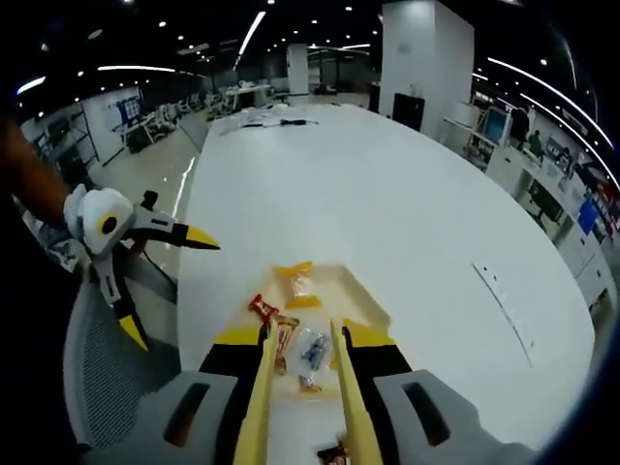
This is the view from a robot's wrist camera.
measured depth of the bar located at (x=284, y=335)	10 in
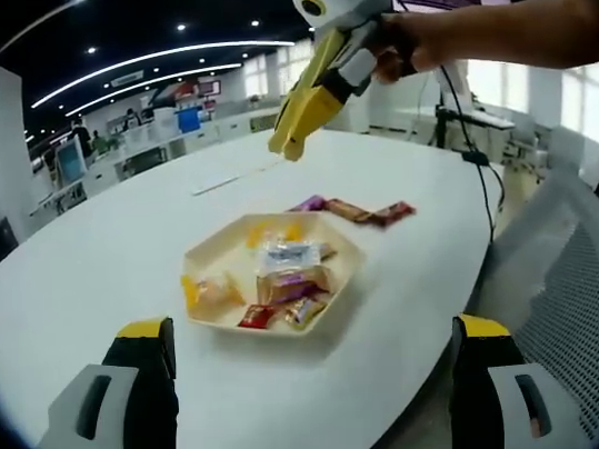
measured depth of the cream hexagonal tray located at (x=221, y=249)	13 in
